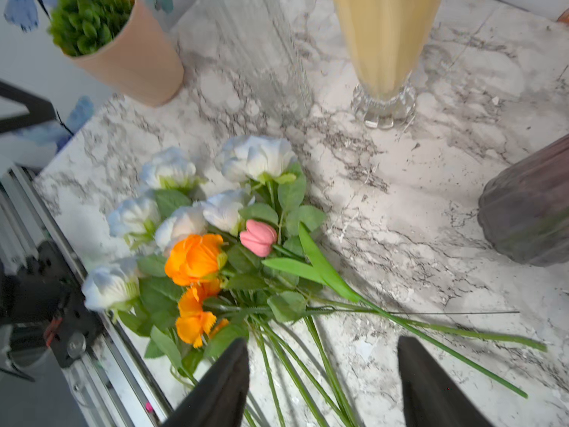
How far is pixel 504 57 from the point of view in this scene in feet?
1.040

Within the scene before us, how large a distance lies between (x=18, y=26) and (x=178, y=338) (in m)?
0.565

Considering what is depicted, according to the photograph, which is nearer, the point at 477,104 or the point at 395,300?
the point at 395,300

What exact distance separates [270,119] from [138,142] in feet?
0.833

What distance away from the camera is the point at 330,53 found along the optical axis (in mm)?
413

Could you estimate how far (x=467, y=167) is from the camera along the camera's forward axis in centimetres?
29.9

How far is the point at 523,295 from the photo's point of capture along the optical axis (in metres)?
0.247

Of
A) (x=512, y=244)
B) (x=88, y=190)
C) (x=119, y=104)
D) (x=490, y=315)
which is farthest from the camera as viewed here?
(x=119, y=104)

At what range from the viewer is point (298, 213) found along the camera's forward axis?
30.6 centimetres

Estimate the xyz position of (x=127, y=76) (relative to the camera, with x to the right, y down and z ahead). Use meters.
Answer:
(-0.236, -0.197, 0.423)

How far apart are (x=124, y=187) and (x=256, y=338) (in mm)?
342

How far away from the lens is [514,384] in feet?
0.764

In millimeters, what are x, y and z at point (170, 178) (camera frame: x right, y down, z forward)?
(-157, -47, 383)

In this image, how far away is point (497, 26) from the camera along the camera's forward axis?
0.332 m

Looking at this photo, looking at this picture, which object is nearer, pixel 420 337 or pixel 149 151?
pixel 420 337

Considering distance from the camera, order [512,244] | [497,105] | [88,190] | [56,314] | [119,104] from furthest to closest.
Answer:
[119,104], [88,190], [56,314], [497,105], [512,244]

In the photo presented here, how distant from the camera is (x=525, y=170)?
0.201 m

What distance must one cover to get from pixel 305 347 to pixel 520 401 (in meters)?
0.226

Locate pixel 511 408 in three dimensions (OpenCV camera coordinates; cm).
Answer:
(22.8, 18.3, 23.0)

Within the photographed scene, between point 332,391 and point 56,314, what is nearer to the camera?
point 332,391

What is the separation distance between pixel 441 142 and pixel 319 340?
283 millimetres

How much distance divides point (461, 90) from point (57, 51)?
711 millimetres

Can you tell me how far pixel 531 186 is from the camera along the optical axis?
19.1cm
